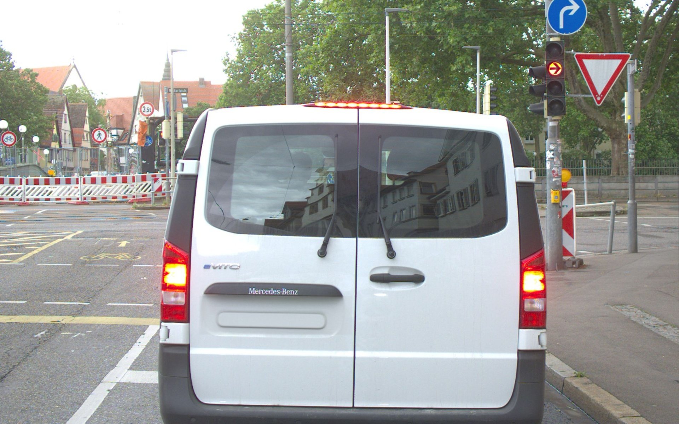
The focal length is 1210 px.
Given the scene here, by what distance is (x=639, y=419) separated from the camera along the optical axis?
7.34m

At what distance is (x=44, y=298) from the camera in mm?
13845

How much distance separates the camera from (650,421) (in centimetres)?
724

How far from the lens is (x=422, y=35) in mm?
44426

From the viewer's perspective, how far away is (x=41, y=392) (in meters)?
8.48

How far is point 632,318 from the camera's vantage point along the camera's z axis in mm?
12507

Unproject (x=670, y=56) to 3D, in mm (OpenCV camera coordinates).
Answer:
(13778, -6236, 50099)

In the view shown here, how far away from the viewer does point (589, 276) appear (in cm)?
1684

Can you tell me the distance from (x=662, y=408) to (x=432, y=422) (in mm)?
2798

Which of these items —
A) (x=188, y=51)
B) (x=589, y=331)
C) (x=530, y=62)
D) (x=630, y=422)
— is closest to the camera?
(x=630, y=422)

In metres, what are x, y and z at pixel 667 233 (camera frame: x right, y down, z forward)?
(7.05, 0.54, 25.84)

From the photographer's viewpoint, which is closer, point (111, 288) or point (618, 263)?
point (111, 288)

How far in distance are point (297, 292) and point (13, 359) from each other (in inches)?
204

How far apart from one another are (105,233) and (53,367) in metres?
17.1

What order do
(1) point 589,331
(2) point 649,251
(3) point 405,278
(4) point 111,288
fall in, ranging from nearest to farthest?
(3) point 405,278 < (1) point 589,331 < (4) point 111,288 < (2) point 649,251

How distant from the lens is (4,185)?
46.0m

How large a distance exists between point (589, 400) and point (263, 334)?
11.2 feet

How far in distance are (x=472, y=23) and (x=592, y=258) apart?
2276 centimetres

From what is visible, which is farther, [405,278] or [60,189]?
[60,189]

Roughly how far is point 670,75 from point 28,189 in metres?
26.8

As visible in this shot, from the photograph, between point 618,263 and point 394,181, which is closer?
point 394,181

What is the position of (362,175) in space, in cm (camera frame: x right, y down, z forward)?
(11, -14, 543)

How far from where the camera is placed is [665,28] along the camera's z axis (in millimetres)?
51844
